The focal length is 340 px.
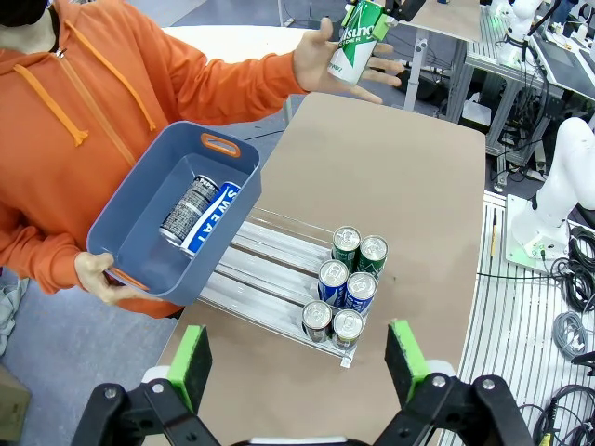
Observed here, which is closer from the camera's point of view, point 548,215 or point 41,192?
point 41,192

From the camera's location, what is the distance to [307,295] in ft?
2.273

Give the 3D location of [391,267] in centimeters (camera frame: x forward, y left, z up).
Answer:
(72.1, -20.6, -9.4)

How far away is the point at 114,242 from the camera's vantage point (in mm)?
526

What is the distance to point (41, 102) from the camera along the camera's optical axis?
374 millimetres

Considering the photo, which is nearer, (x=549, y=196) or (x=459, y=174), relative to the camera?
(x=549, y=196)

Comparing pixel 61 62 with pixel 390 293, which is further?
pixel 390 293

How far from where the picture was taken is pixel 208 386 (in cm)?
60.7

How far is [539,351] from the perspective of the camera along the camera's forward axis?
687 millimetres

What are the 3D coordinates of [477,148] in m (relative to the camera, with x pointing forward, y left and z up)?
(0.895, -0.539, 0.232)

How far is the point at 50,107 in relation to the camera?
384 mm

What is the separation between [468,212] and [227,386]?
699 millimetres

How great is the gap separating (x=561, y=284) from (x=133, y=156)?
115.4 centimetres

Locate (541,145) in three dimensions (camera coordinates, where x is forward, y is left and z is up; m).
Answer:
(1.891, -1.728, 0.567)

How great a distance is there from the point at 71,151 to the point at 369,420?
2.320 ft

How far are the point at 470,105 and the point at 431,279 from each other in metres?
1.775

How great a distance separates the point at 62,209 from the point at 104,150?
0.125 meters

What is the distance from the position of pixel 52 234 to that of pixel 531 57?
6.914ft

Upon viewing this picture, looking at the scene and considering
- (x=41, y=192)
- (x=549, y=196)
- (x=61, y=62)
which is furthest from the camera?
(x=549, y=196)

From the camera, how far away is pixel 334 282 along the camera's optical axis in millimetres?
560

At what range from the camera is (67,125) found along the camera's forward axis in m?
0.414

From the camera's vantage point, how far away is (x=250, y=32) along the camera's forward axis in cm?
132.1

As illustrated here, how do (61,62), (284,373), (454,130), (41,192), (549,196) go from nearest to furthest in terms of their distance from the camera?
(61,62), (41,192), (284,373), (549,196), (454,130)
